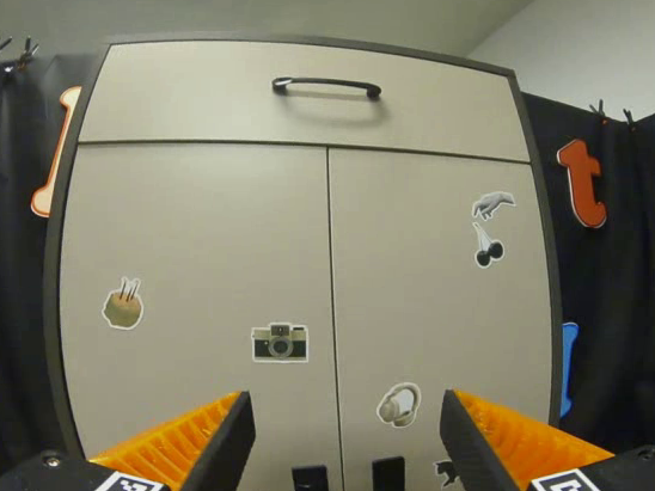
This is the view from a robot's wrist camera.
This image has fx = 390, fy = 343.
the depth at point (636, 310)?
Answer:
824 mm.
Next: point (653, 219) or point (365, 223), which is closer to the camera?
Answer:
Point (365, 223).
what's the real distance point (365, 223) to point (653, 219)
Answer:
1081 mm.
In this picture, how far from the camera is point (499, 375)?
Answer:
339 mm.
